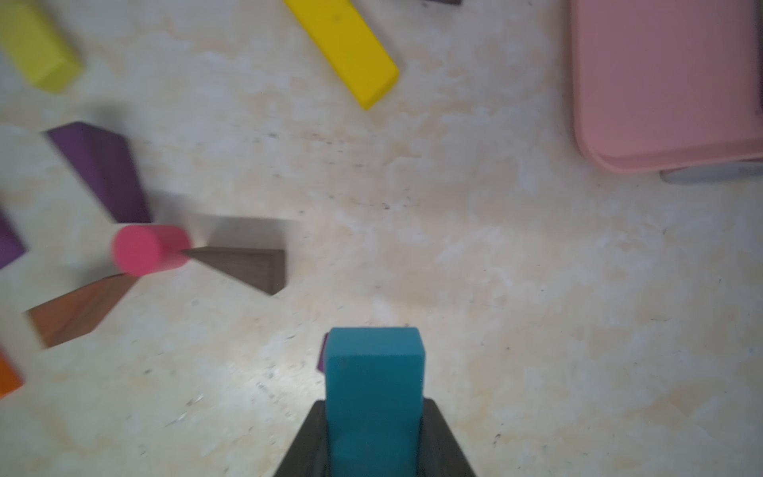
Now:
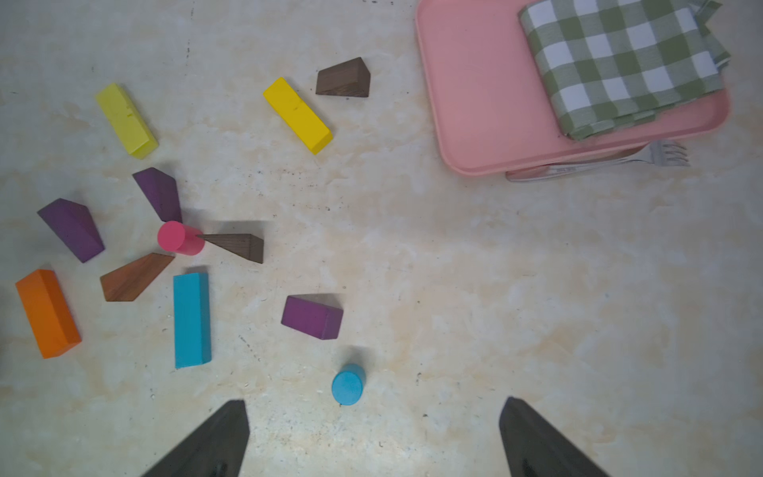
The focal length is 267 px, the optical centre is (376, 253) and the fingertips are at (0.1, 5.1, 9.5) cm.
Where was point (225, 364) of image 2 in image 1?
[242, 418]
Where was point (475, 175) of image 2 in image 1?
[621, 173]
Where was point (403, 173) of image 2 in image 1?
[508, 155]
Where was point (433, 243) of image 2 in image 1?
[539, 268]
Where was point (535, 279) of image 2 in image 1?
[666, 325]
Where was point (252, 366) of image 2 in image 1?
[279, 421]
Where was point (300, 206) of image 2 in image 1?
[341, 198]
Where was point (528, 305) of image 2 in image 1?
[649, 357]
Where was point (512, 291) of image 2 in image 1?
[633, 340]
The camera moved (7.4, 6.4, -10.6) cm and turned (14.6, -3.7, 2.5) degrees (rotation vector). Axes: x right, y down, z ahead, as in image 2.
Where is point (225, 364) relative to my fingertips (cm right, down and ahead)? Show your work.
Match in image 1: (242, 418)
Lens distortion: small
With the camera's turn undone = (242, 418) rotated by (-14.6, 3.7, -2.5) degrees = (246, 531)
Disparity in y = 531 - 364 = 167 px
Pixels from centre = 531 - 253 = 278 px
Depth = (focal length · move down - pixels from centre · move ahead) / disparity = (267 · 6.4 - 278 · (-10.6)) / 167 = (1708.8 - (-2946.8)) / 167 = 4655.6 / 167 = 27.9 cm
Right of the camera ≈ -15.7 cm
Down from the camera ≈ 10.8 cm
From the fingertips = (right, down, depth) - fingertips = (-15.7, 10.8, 27.9) - (0.1, 5.1, 9.5) = (-15.8, 5.7, 18.4) cm
If I closed now, would that point be between the fingertips? no
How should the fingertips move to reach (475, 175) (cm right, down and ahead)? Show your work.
Match in image 1: (621, 173)
Lens distortion: small
With the camera's turn undone = (621, 173) rotated by (-14.6, 3.7, -2.5) degrees = (639, 230)
Disparity in x = 639 - 475 = 164 px
Pixels from centre = 639 - 376 = 263 px
Depth = (focal length · move right - pixels from centre · move ahead) / disparity = (267 · 7.4 - 263 · (-10.6)) / 164 = (1975.8 - (-2787.8)) / 164 = 4763.6 / 164 = 29.0 cm
Right of the camera ≈ 10.8 cm
Down from the camera ≈ -7.9 cm
From the fingertips = (right, down, depth) - fingertips = (10.8, -7.9, 29.0) - (0.1, 5.1, 9.5) = (10.7, -13.0, 19.5) cm
If I closed now, would that point be between the fingertips? no
